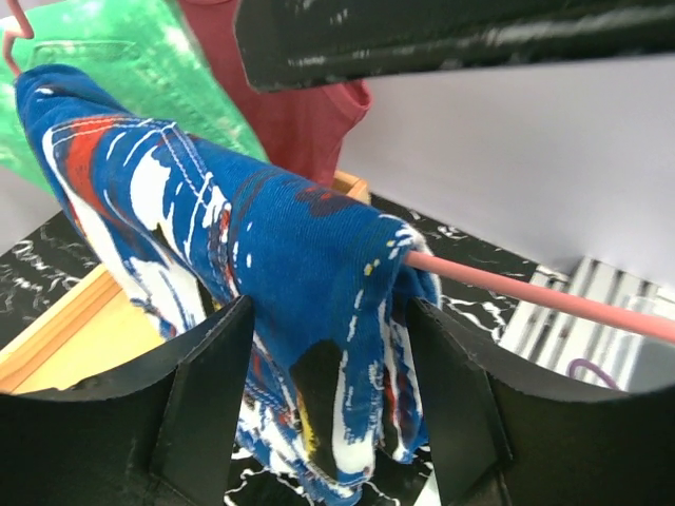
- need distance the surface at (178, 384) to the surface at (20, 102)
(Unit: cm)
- Roughly 22.9 centimetres.
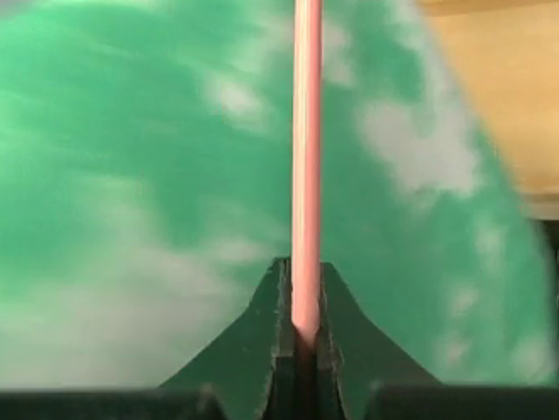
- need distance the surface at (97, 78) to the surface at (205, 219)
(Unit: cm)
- Roughly 3.9 centimetres.
